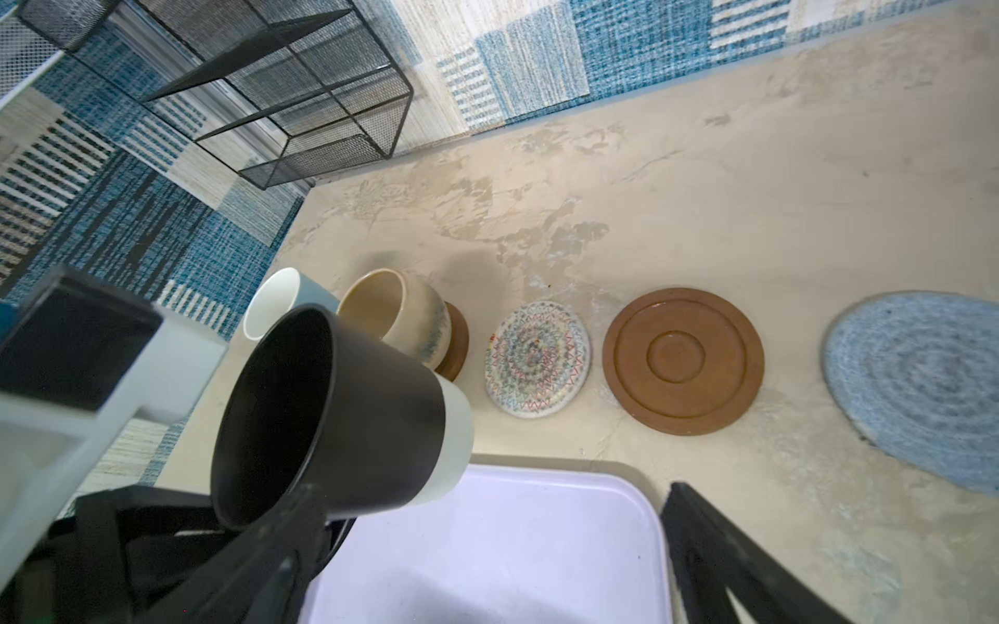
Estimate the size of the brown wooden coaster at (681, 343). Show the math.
True span ≈ 10.9 cm
Edges: (683, 288), (683, 434)
Apparent span = 434 - 288 = 146 px
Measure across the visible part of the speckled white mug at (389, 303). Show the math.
True span ≈ 10.9 cm
Edges: (353, 284), (450, 336)
Apparent span = √((450 - 353)² + (336 - 284)²) = 110 px
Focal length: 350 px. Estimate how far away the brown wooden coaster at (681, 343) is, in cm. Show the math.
Depth = focal length · true span / apparent span = 350 · 10.9 / 146 = 26.1 cm
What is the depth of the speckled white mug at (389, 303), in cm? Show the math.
Depth = focal length · true span / apparent span = 350 · 10.9 / 110 = 34.7 cm
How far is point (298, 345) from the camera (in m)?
0.20
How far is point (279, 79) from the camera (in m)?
0.59
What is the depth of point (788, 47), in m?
0.38
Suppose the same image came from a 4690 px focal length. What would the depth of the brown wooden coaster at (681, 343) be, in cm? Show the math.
Depth = focal length · true span / apparent span = 4690 · 10.9 / 146 = 350.1 cm
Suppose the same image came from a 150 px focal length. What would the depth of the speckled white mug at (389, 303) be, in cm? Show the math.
Depth = focal length · true span / apparent span = 150 · 10.9 / 110 = 14.9 cm
